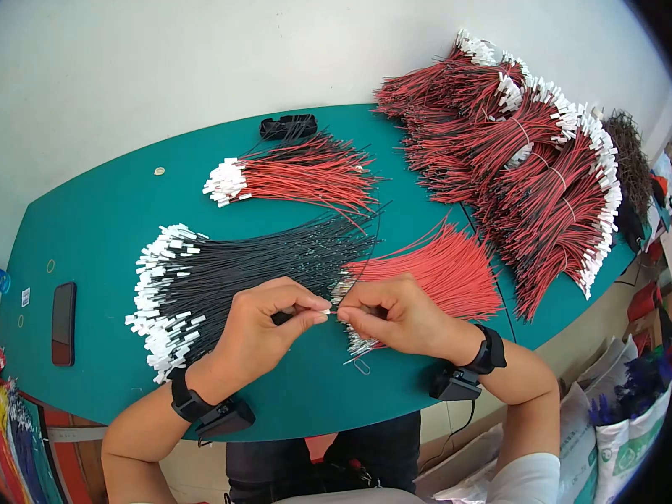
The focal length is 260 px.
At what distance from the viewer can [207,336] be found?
0.874 ft

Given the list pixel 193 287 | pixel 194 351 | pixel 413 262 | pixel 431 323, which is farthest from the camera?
pixel 413 262

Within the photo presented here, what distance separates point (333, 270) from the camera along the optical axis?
1.082 feet

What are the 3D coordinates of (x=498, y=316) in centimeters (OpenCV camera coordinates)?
(24.4, 9.6, 32.0)

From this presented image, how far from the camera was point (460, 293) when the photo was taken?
1.034 feet

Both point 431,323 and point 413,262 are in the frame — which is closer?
point 431,323

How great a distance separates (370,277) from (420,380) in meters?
0.15

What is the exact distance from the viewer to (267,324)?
0.21 meters

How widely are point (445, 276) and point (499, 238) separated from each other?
0.14 m

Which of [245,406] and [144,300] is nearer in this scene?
[245,406]

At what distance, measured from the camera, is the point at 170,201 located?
0.37 m

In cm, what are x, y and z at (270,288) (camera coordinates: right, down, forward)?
(-5.8, 3.3, 22.1)

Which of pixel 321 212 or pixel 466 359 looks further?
pixel 321 212

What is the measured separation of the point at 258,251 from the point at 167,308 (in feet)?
0.47

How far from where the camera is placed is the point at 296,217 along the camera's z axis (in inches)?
14.89

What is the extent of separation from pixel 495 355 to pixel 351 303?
0.17 m

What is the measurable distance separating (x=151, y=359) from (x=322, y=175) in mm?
362

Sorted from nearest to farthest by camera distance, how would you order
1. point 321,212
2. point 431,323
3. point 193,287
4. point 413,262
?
1. point 431,323
2. point 193,287
3. point 413,262
4. point 321,212

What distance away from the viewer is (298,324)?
0.23m

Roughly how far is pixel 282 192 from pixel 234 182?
73mm

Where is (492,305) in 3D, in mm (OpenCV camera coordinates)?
(231, 79, 321)

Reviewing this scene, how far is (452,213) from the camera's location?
397mm

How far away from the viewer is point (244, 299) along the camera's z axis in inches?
8.12
